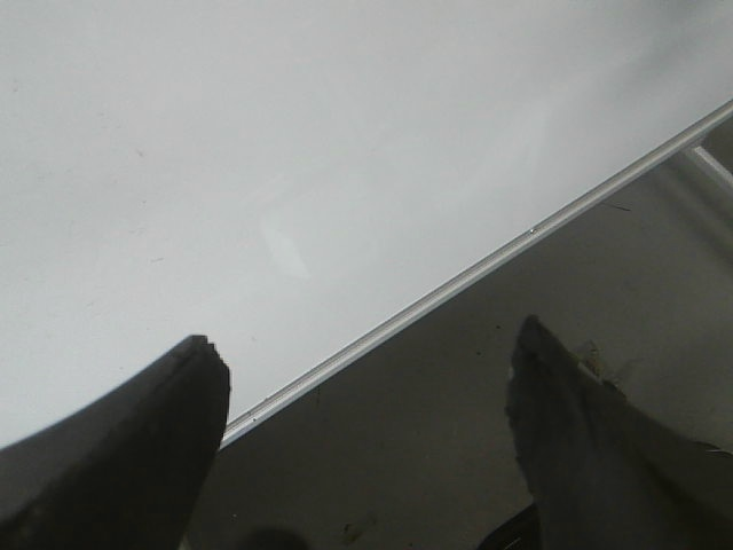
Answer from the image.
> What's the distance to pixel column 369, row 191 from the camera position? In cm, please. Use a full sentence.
In this image, the depth of pixel column 369, row 191 is roughly 39.9 cm.
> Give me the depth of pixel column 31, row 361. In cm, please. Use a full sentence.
From the lens, pixel column 31, row 361 is about 35.1 cm away.
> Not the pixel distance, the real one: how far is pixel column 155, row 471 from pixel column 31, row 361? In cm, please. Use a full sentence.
The direct distance between pixel column 155, row 471 and pixel column 31, row 361 works out to 32.0 cm.
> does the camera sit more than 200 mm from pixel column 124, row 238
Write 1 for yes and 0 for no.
1
